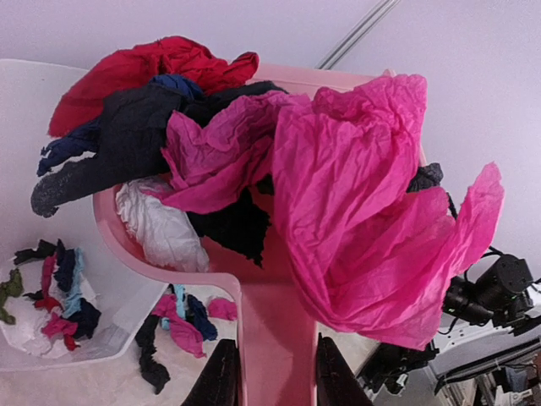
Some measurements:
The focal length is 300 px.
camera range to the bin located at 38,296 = 0.29 metres
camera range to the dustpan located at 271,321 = 0.08 metres
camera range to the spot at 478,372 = 0.64 metres
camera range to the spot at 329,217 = 0.08 metres
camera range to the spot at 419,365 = 0.54 metres
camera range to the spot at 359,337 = 0.64 metres
